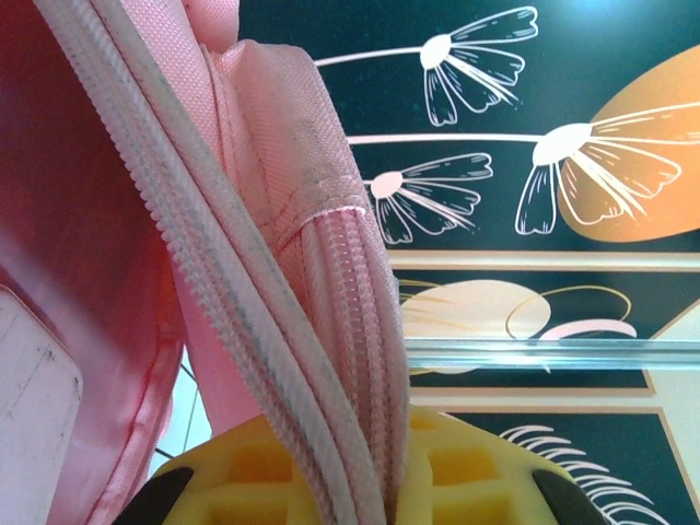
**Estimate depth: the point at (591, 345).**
The camera is 29.9 in from the point at (591, 345).

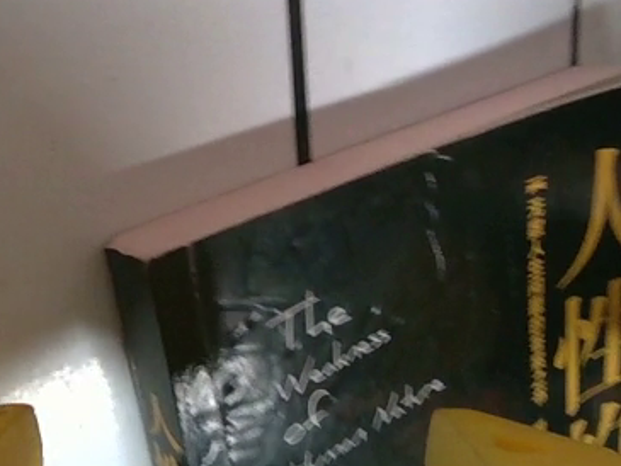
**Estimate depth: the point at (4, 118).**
The camera is 3.5 in from the point at (4, 118).

